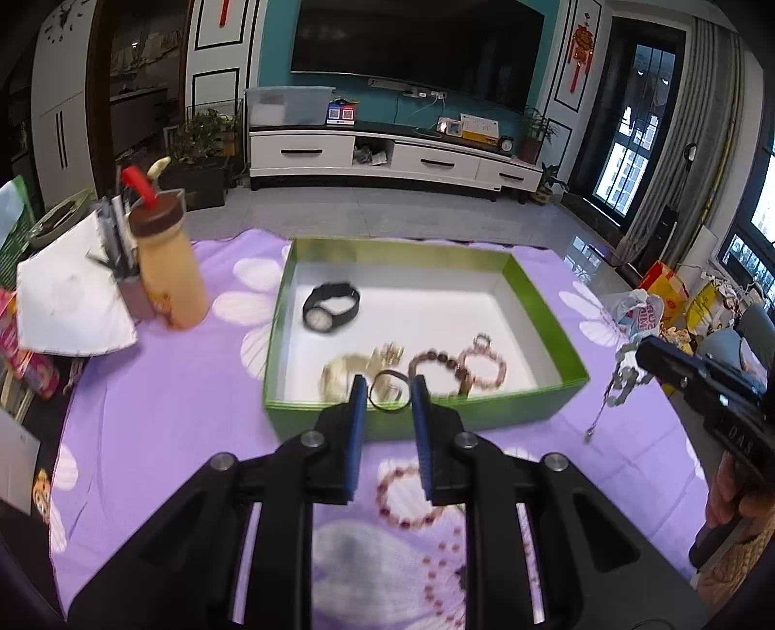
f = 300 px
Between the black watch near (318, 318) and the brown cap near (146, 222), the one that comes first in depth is the brown cap.
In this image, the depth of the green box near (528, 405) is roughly 22.8 cm.
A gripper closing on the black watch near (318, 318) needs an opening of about 6.0 cm.
